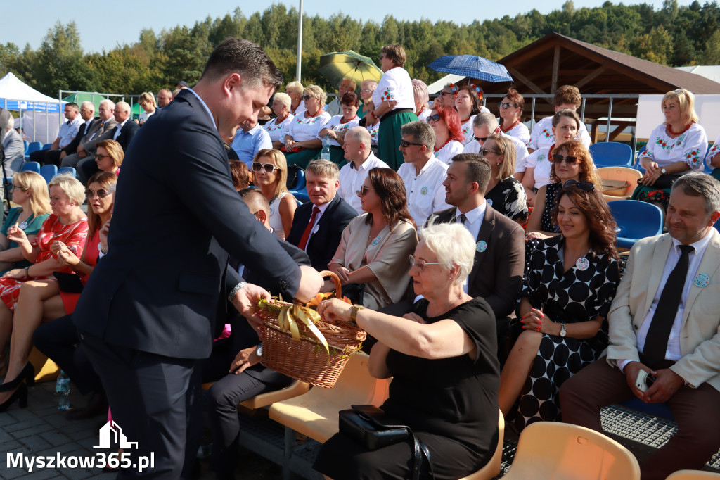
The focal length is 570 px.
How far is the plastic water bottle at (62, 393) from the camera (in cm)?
414.5
